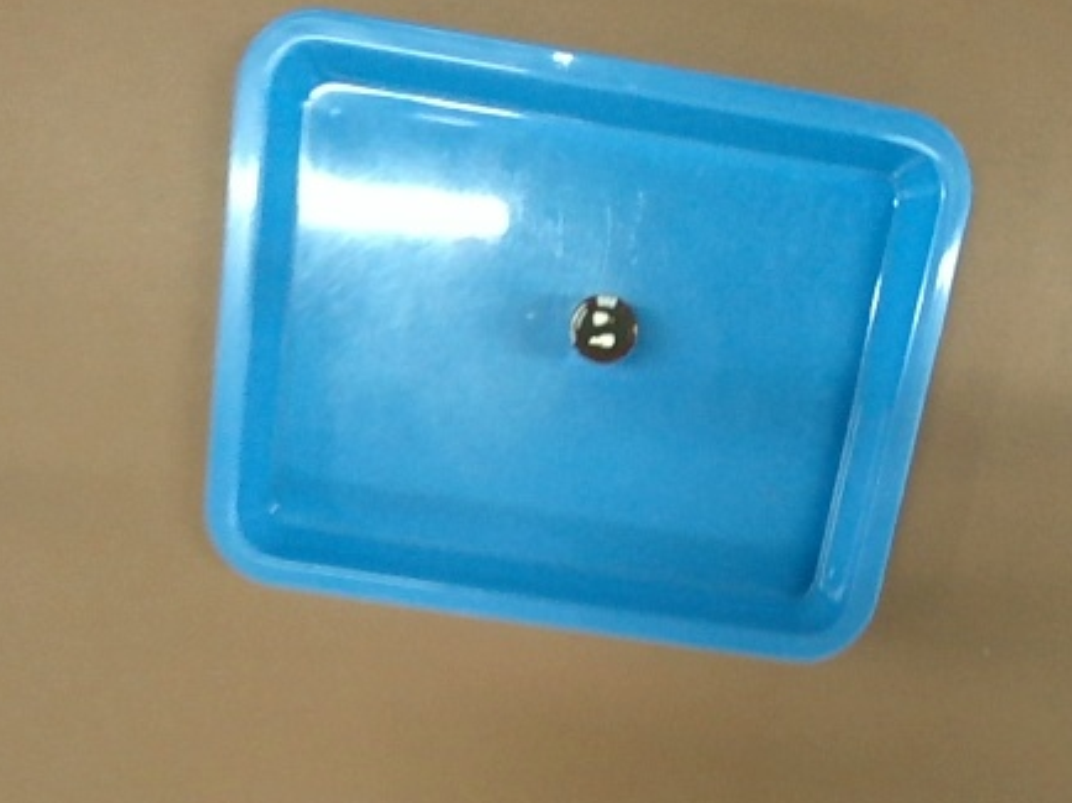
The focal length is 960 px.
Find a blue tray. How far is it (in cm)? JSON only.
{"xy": [426, 443], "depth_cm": 48.5}
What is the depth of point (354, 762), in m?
0.525
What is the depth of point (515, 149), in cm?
45.3
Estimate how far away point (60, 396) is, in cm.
47.5
